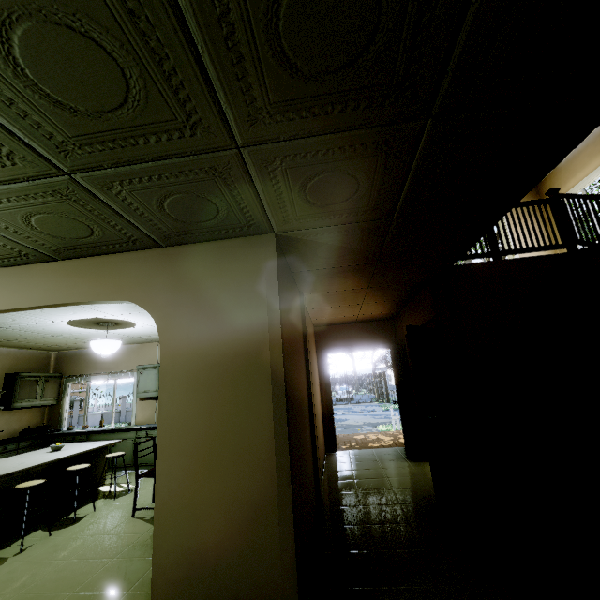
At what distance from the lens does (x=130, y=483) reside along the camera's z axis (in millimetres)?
5512

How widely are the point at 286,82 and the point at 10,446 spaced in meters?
8.62

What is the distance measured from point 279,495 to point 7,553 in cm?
358

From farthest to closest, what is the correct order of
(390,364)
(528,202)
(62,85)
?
1. (390,364)
2. (528,202)
3. (62,85)

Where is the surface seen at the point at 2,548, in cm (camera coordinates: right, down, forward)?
(-337, 282, 340)

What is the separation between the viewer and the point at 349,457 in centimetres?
607

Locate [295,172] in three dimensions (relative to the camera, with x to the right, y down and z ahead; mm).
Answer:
(-26, -789, 1849)

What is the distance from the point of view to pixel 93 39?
1079mm

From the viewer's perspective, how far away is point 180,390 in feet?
7.68

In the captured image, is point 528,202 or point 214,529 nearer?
point 214,529

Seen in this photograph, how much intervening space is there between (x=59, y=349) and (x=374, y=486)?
7.88m

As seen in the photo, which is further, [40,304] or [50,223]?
[40,304]

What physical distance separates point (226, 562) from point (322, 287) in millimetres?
3043

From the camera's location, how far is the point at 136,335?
21.4ft

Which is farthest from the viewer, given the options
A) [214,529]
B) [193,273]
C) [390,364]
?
[390,364]

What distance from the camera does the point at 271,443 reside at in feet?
7.11

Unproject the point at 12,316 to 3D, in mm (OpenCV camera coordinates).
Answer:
(-4190, 239, 4375)

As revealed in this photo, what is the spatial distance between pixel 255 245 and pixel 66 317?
3930 millimetres

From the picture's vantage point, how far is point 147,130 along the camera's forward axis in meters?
1.47

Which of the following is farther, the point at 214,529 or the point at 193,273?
the point at 193,273

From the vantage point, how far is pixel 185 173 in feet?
5.86

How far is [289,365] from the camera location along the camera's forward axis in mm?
2604

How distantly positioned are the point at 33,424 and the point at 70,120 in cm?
875
